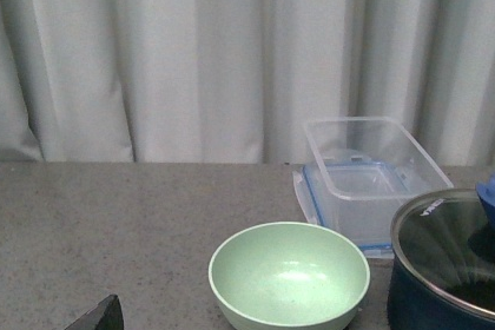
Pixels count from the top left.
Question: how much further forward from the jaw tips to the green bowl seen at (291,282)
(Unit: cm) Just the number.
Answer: 28.0

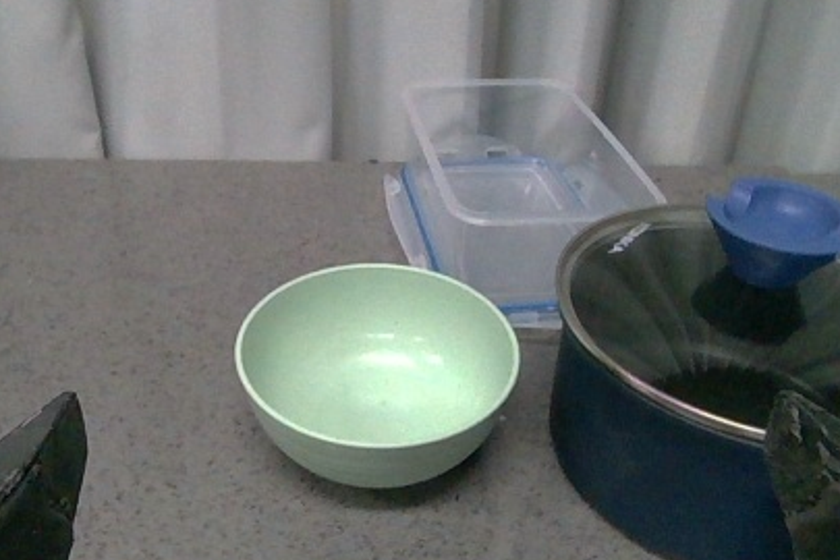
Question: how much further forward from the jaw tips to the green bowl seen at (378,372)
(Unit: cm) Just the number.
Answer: 27.8

